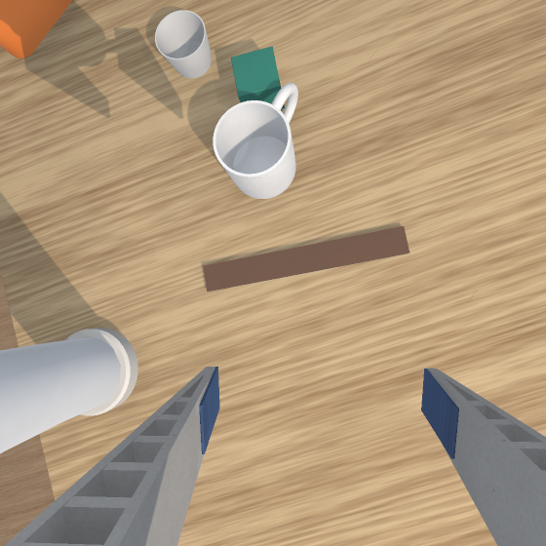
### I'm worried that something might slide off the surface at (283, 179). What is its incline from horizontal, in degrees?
89°

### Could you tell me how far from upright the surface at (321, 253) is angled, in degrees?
90°

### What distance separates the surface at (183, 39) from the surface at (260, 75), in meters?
0.125 metres

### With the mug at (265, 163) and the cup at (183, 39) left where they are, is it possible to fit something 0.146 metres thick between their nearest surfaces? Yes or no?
no

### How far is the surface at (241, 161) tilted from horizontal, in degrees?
0°

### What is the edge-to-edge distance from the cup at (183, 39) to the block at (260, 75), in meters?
0.036 metres

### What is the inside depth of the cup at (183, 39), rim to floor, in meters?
0.037 metres

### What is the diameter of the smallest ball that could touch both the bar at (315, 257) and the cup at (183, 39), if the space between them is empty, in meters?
0.213 metres

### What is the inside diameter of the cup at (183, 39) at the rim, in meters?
0.052 metres

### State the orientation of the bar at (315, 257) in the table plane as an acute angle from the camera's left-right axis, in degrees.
10°

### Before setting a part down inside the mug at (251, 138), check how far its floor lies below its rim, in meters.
0.065 metres

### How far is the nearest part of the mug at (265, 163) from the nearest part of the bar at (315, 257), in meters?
0.059 metres

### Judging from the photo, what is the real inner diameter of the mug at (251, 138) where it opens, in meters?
0.066 metres

